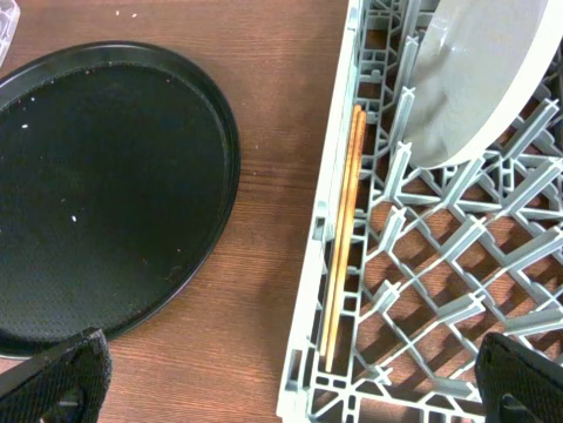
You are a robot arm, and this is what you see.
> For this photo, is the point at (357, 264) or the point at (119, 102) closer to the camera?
the point at (357, 264)
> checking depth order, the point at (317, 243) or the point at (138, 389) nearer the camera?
the point at (317, 243)
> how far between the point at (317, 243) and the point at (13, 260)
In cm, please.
33.1 cm
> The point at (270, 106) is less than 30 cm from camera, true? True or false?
false
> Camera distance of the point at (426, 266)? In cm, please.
34.2 cm
